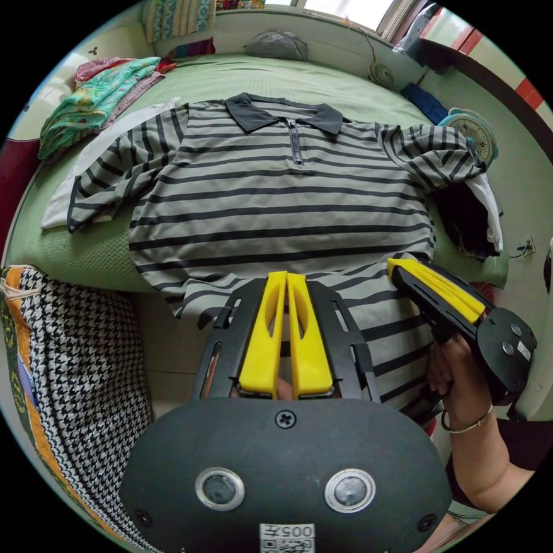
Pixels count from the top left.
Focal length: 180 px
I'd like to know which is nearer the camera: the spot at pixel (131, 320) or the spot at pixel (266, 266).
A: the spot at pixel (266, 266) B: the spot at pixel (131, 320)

A

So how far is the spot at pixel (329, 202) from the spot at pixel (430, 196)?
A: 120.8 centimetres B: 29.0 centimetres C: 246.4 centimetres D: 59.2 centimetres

B

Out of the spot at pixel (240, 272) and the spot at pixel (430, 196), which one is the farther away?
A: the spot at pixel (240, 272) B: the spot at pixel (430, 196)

B

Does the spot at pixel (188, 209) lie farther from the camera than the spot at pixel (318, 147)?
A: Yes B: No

B

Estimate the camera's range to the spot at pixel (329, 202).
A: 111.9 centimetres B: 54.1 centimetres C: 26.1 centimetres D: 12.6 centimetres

C

